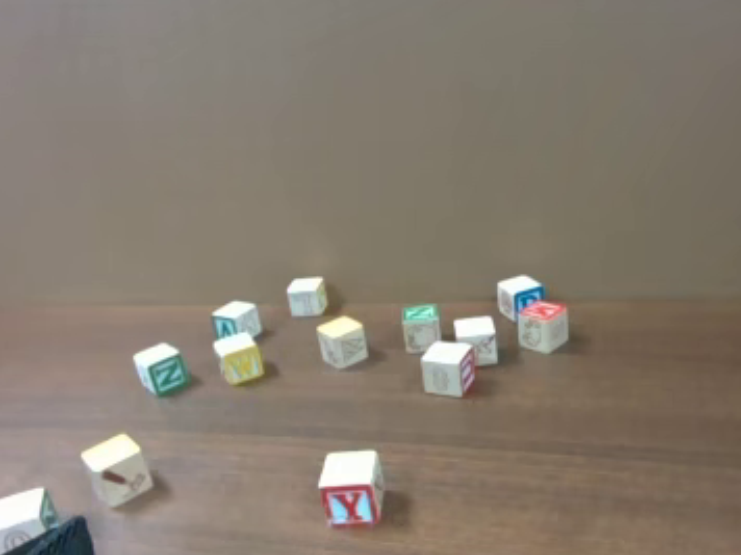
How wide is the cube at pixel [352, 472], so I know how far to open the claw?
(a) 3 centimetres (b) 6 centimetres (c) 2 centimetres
(a)
